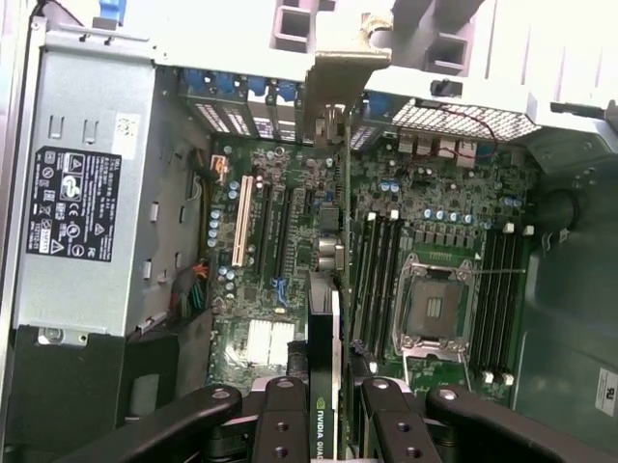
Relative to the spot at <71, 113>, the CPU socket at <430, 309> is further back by 6.1 inches.
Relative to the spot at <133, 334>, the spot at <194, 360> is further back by 2.7 inches.
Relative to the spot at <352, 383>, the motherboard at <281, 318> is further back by 9.9 inches.
